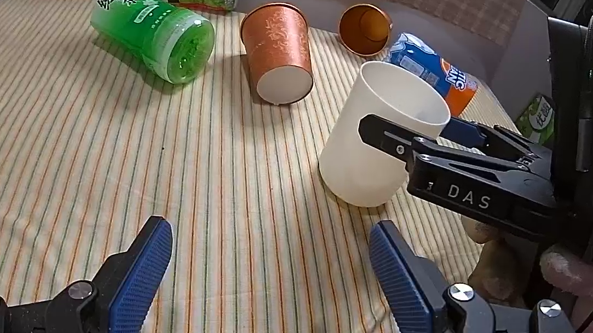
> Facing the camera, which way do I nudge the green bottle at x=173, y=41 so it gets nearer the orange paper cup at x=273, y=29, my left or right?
left
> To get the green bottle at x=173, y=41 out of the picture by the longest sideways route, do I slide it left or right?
right
